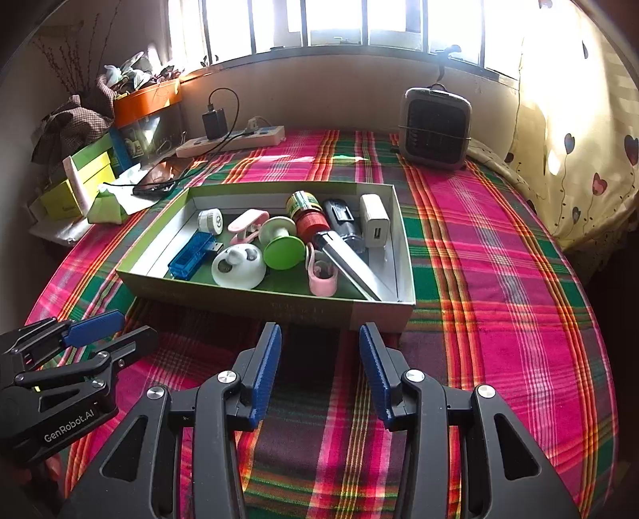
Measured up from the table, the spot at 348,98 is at 0.077 m.
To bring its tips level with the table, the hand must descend 0.029 m.
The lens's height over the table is 0.148 m.
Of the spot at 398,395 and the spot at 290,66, the spot at 290,66 is higher.
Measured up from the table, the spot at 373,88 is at 0.106 m.
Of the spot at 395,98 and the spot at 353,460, the spot at 353,460 is lower.
